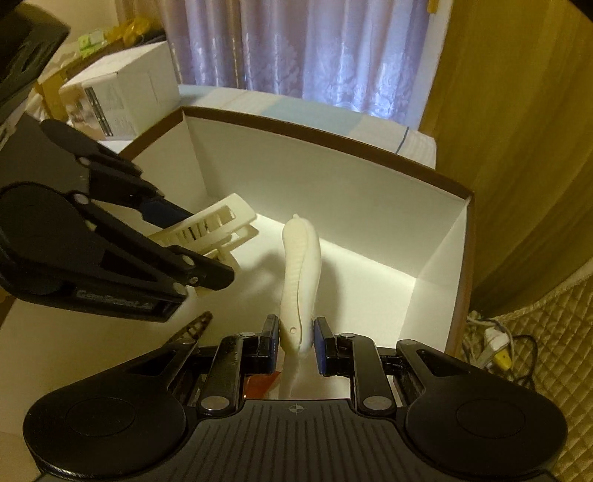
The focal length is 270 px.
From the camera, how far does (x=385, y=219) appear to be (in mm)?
208

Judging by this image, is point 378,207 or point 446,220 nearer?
point 446,220

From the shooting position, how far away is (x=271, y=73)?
1.190 metres

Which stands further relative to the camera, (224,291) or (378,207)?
(224,291)

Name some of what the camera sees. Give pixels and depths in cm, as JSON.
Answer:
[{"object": "plug", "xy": [493, 340], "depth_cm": 44.7}, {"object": "cream curved handle", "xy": [300, 259], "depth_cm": 16.9}, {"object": "white carton", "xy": [122, 92], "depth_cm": 29.9}, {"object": "cream slotted plastic holder", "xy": [219, 219], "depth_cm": 18.9}]

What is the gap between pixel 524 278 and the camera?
1.661ft

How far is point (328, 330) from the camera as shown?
120 mm

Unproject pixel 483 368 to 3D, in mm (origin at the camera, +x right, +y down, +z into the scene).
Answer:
(415, 247, 477)

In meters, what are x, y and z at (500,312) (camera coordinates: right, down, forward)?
(0.580, 0.157, 0.622)

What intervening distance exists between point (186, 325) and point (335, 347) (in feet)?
0.502

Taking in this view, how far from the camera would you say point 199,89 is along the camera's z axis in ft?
1.522

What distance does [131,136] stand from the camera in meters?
0.371

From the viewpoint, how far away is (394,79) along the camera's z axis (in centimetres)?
100.0

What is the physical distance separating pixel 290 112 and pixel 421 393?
0.441m

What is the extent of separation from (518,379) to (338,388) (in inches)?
20.19

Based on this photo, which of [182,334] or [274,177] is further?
[274,177]

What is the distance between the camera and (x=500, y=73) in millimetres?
241

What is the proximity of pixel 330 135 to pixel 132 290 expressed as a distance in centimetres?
15.4
